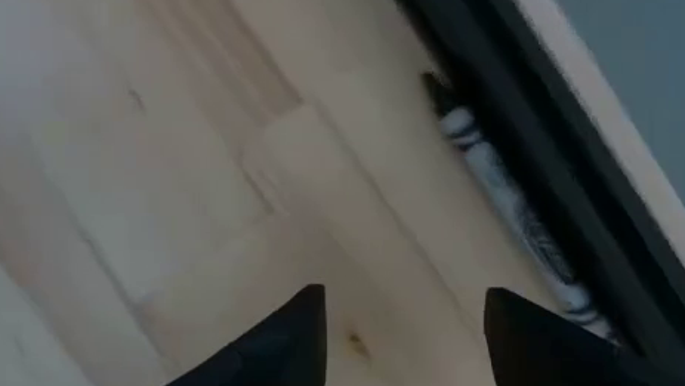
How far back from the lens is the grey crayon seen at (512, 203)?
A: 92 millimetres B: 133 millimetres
B
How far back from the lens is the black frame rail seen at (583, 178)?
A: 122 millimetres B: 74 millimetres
A
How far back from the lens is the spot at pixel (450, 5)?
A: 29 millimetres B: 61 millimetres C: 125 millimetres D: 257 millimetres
C
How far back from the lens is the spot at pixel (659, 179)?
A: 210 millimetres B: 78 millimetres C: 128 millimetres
C
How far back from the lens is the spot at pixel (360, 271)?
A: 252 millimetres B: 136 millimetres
B
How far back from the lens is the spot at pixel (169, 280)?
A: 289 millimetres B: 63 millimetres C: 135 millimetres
C
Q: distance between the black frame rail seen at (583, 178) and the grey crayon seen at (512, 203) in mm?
19 millimetres
